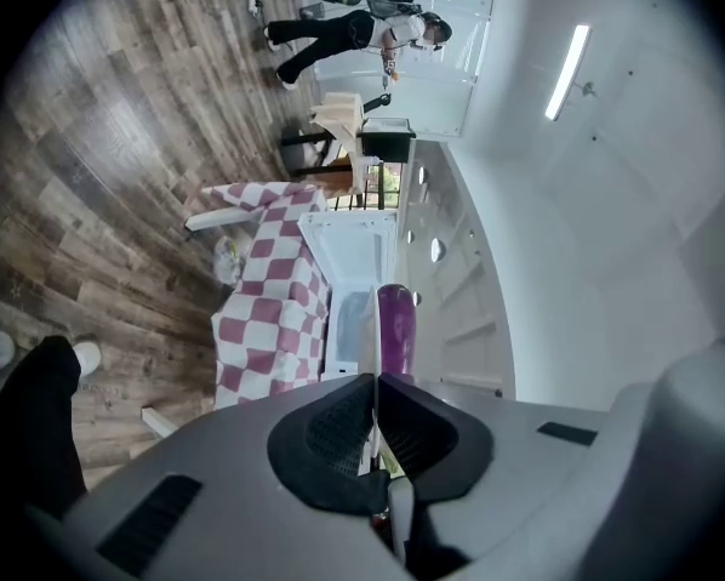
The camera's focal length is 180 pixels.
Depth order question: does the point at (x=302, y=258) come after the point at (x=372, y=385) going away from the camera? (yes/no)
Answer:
yes
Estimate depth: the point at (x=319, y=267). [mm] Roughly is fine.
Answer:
about 594 millimeters
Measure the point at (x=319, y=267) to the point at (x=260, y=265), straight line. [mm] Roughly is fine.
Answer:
about 185 millimeters
